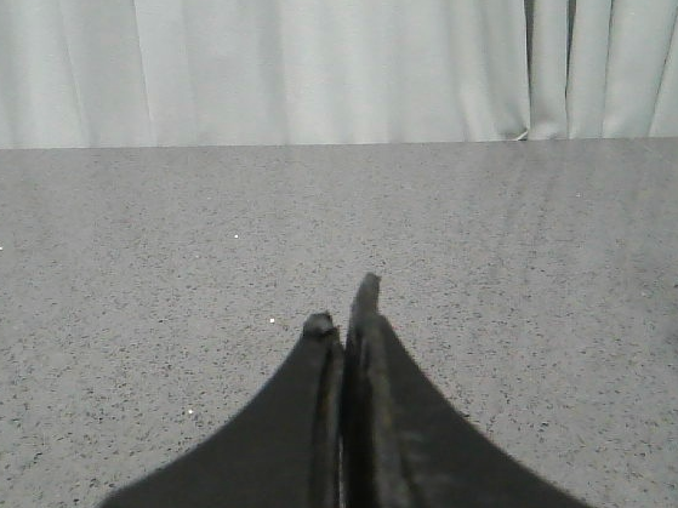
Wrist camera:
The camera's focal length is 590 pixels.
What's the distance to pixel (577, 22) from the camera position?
773 mm
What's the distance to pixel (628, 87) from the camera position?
815 mm
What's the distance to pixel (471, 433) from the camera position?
79 mm
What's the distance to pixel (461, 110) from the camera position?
828 mm
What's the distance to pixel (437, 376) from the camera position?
406 mm
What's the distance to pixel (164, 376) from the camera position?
413 mm
